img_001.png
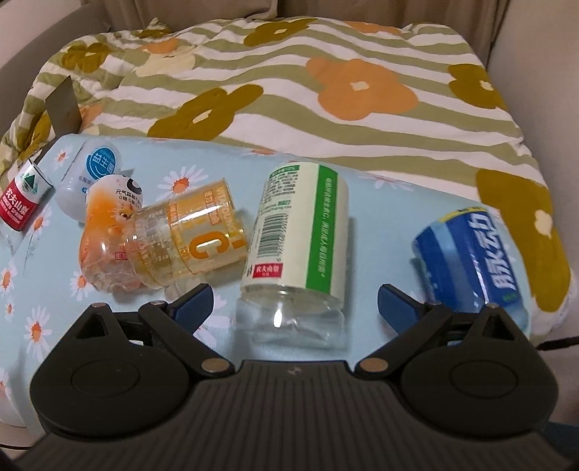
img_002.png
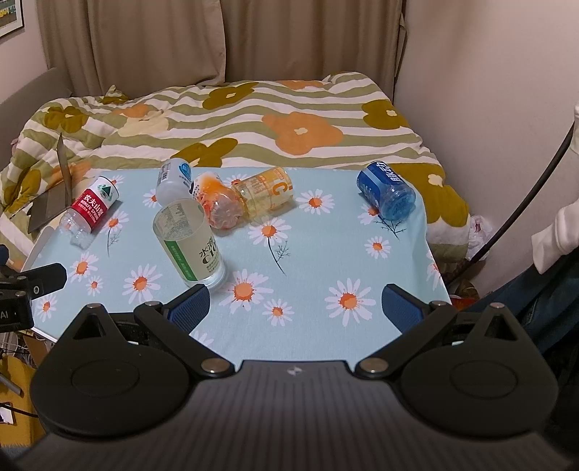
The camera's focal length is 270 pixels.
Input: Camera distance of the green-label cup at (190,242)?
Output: 275 millimetres.
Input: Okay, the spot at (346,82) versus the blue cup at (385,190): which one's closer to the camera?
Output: The blue cup at (385,190).
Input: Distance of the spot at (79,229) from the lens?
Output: 371 millimetres.
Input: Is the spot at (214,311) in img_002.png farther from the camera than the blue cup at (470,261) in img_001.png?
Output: Yes.
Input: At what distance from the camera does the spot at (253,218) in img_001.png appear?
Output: 225 millimetres.
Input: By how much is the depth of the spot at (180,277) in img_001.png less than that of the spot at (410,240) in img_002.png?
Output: 212 millimetres.
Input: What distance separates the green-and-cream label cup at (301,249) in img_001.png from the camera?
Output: 141 millimetres.
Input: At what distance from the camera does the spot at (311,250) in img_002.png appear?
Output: 386 millimetres.
